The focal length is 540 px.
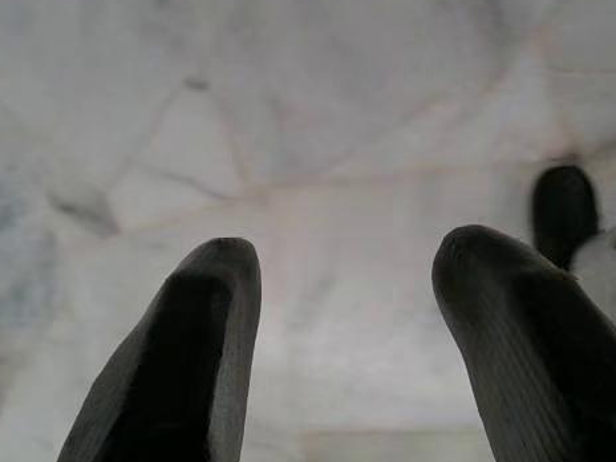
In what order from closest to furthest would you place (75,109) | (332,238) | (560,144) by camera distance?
(560,144)
(332,238)
(75,109)

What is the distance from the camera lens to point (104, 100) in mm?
780

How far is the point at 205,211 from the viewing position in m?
0.742

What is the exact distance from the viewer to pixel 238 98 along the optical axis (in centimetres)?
70.9

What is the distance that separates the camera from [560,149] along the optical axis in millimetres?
620

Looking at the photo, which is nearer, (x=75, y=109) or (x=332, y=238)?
(x=332, y=238)

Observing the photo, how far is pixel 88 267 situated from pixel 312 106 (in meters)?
0.417

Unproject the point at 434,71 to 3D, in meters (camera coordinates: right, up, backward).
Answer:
(0.153, 0.193, -0.645)

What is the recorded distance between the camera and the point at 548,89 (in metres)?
0.617

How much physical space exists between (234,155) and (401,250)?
0.825 ft

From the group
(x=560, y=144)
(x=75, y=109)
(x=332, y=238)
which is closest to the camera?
(x=560, y=144)

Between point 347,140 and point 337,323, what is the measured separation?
9.34 inches

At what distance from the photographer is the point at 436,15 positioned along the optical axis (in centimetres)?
64.0

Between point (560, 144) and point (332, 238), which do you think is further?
point (332, 238)

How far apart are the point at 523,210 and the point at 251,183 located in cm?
34.2

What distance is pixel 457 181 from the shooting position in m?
0.652

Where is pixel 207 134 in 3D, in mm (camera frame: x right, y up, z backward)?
(-135, 130, -729)

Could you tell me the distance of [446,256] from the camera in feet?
0.350

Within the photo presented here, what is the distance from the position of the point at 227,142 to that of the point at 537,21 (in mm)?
406

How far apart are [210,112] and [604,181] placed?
49.5cm

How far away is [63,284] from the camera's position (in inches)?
32.50

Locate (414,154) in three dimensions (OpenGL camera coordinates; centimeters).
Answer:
(13.1, 9.4, -66.0)
